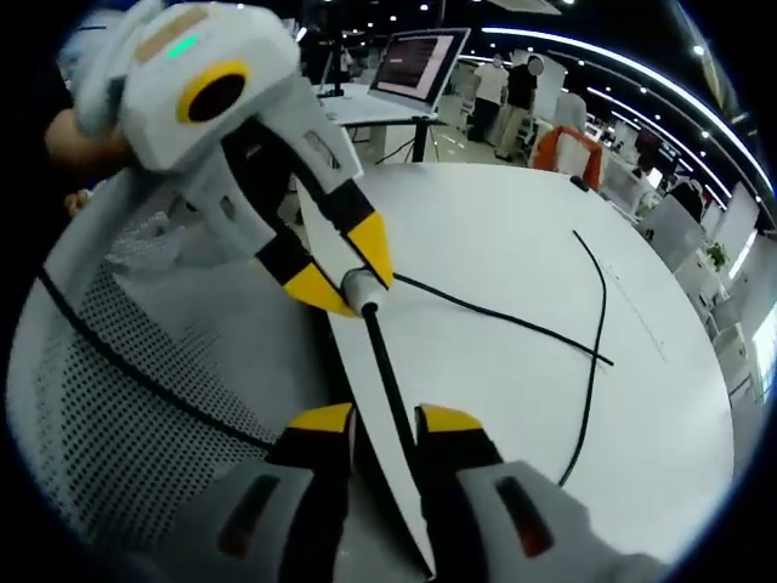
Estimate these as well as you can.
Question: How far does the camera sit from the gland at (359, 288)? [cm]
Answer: I'd estimate 14cm.

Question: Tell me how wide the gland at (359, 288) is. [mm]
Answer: I'd say 20mm.

